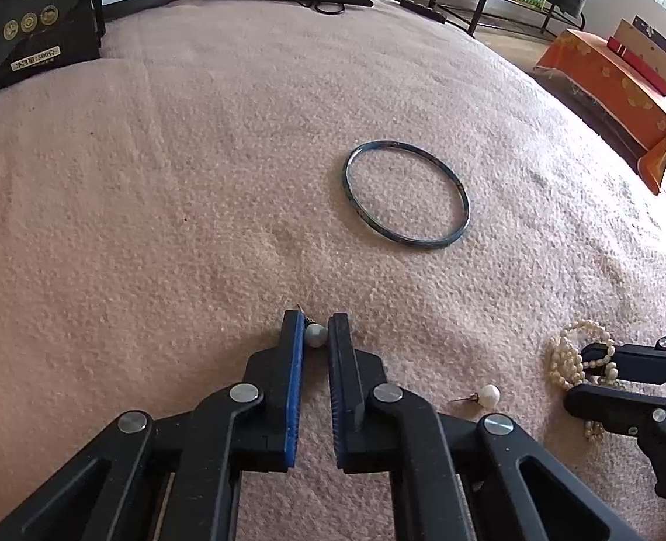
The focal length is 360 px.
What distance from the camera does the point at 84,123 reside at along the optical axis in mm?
164

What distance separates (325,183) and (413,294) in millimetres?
68

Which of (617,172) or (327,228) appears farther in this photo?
(617,172)

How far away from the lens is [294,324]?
113 mm

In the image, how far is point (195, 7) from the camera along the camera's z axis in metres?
0.290

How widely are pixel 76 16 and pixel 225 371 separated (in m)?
0.285

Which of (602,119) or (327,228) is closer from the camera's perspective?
(327,228)

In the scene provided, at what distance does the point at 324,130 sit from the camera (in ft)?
0.637

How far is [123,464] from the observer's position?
0.055 m

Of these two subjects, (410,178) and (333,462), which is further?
(410,178)

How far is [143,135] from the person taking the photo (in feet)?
0.548

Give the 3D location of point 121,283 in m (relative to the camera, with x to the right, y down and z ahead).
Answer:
(-0.080, 0.007, 0.122)

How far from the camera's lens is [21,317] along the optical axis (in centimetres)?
10.2

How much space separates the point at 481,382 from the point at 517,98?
0.290 m

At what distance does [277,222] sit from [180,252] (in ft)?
0.143

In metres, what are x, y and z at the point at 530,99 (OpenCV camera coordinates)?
(0.206, -0.167, 0.298)

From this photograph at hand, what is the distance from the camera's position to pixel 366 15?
0.345 m

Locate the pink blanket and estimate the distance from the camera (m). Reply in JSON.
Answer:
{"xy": [136, 214], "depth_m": 0.140}

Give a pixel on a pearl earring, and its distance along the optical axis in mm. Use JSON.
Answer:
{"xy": [315, 333], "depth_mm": 124}
